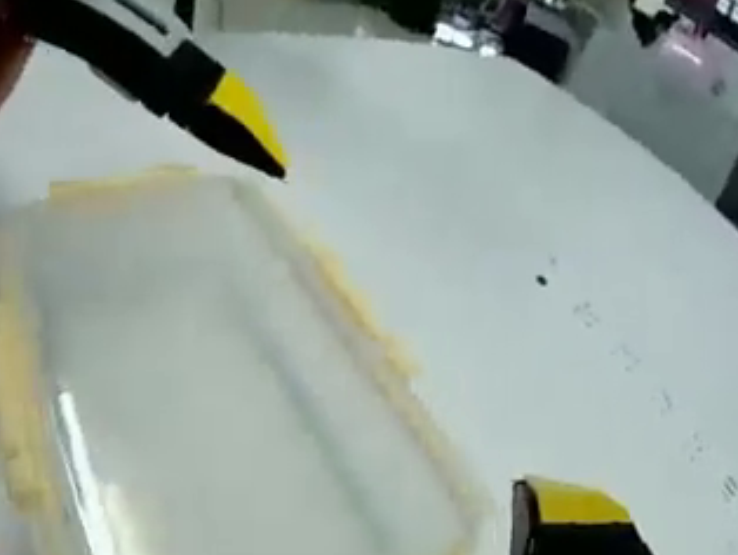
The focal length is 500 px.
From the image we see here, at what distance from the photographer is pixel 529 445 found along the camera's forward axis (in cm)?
23.4

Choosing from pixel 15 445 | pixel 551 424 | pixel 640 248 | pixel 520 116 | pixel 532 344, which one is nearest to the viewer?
pixel 15 445

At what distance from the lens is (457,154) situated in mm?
462

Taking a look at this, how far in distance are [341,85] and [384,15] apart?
15.129ft

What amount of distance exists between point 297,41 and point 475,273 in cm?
46.3

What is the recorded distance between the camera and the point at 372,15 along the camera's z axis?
14.301ft

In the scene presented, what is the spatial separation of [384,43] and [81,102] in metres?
0.52

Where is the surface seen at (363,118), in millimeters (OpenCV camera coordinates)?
(-1, -151, 464)

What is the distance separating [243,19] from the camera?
10.743 ft

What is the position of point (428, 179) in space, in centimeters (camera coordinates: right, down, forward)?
(5.1, -7.8, 40.4)

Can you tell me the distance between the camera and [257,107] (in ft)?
0.62

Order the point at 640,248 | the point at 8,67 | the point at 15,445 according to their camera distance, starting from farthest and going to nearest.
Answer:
1. the point at 640,248
2. the point at 8,67
3. the point at 15,445

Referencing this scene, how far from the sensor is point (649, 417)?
0.905 ft

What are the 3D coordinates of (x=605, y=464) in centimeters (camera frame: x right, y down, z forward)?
(13.4, 9.8, 23.8)

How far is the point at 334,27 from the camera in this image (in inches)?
147.23

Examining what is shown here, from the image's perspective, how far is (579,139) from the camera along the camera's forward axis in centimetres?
65.1

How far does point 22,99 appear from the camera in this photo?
0.34 metres

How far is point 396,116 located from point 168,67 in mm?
352

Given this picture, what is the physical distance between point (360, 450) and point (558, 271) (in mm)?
232

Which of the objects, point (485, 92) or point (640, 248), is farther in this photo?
point (485, 92)

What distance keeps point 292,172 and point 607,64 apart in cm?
109.2

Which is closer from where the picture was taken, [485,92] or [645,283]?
[645,283]

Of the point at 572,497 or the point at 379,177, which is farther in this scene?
the point at 379,177
